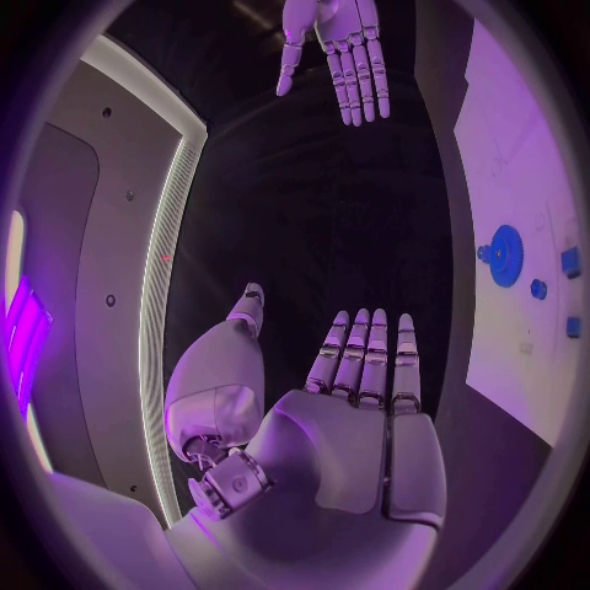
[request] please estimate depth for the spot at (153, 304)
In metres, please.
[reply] approx. 0.999 metres
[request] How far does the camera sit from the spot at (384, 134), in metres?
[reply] approx. 0.564 metres
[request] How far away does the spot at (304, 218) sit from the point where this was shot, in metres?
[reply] approx. 0.691 metres
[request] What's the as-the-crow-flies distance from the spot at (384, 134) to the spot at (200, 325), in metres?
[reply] approx. 1.275 metres
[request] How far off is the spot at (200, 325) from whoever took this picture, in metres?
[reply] approx. 0.930 metres
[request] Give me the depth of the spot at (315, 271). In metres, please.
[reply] approx. 0.655 metres
